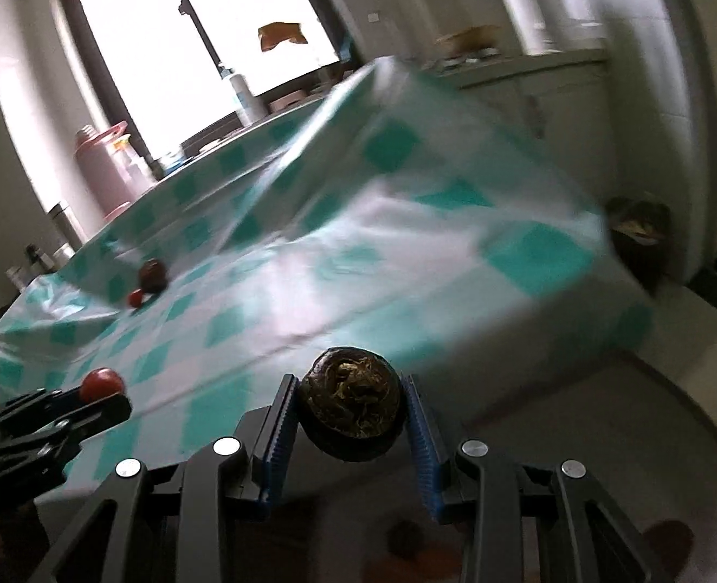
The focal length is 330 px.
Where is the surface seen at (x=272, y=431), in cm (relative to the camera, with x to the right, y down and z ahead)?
(-2.3, 3.8, 8.3)

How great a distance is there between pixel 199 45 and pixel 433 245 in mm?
1426

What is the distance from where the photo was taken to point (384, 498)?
0.126 meters

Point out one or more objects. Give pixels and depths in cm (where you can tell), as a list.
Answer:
- white basin [702, 431]
- small red fruit [135, 298]: 49.9 cm
- dark fruit [153, 275]: 49.9 cm

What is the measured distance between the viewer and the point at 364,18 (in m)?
0.957

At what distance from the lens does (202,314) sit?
32.8cm

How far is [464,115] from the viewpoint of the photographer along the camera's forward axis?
277 mm

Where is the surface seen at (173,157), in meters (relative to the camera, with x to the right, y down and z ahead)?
(-0.753, -0.555, 1.138)

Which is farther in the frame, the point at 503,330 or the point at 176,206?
the point at 176,206

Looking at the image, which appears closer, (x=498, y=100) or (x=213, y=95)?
(x=498, y=100)

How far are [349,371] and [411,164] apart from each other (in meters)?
0.267

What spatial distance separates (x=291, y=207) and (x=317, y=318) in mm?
230

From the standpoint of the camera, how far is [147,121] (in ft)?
3.571

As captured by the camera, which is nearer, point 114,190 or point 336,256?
point 336,256

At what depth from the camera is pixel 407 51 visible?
3.211ft

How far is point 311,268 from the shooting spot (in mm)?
302

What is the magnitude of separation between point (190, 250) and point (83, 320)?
269mm

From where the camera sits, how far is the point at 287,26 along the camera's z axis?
0.791 meters
